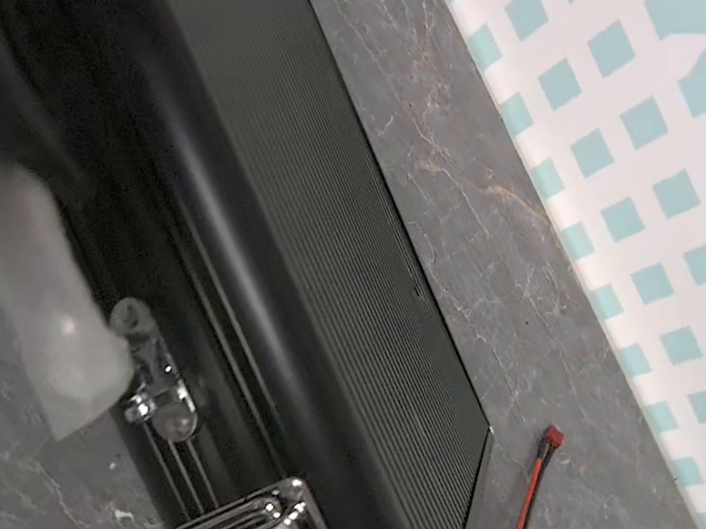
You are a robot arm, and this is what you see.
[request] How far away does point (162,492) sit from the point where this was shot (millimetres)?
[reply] 161mm
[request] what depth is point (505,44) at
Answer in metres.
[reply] 0.563m
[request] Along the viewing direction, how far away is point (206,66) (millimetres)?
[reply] 178mm
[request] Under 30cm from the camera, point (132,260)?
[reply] Yep
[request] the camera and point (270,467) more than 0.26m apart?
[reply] Nope
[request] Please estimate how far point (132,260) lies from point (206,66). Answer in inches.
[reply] 2.0in
